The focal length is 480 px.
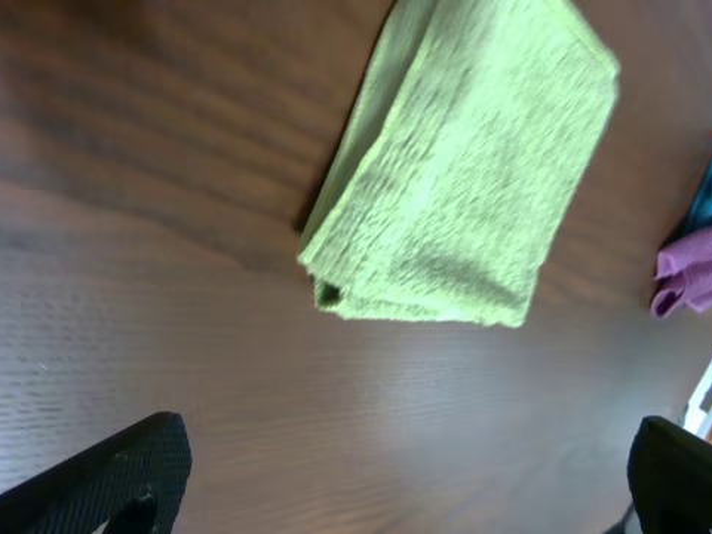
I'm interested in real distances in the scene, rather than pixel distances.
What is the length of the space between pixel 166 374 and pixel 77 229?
67mm

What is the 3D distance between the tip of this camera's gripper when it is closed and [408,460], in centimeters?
25.6

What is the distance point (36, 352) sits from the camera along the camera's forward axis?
0.165 m

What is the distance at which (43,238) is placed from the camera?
15.2 centimetres

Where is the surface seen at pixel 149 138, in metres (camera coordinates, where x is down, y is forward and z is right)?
(-0.040, 0.156, -0.064)

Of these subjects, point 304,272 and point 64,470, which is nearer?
point 64,470

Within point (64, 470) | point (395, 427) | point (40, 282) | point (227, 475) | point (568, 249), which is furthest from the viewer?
point (568, 249)

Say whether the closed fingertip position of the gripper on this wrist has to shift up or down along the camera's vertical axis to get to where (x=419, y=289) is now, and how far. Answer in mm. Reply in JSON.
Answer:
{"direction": "up", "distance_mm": 24}

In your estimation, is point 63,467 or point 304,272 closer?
point 63,467

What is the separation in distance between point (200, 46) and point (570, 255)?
0.933ft

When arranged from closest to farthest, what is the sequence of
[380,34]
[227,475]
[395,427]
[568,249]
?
[380,34] < [227,475] < [395,427] < [568,249]

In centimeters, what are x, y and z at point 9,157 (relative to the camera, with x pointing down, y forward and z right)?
(-3.0, 14.0, -9.3)

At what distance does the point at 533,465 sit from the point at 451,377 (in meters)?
0.242

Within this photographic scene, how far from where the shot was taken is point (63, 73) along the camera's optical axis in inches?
5.43

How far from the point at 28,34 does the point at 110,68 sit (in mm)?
19

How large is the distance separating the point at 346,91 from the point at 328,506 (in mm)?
241

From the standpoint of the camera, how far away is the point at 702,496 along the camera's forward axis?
0.067m

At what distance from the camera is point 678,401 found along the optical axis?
0.776 metres

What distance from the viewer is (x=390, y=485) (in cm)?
32.8

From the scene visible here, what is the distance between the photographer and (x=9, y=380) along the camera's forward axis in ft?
0.539

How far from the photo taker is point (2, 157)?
0.456 feet

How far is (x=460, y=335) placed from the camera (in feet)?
0.987

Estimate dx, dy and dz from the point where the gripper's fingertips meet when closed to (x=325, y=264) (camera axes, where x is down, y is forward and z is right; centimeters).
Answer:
(-3.5, 9.4, -2.0)

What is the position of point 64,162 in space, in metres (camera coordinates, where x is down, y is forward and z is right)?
(-0.030, 0.147, -0.083)

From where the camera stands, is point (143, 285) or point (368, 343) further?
point (368, 343)

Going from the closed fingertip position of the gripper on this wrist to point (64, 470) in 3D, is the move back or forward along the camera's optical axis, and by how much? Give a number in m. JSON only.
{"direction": "back", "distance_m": 0.022}

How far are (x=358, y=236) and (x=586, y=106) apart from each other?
14.3 cm
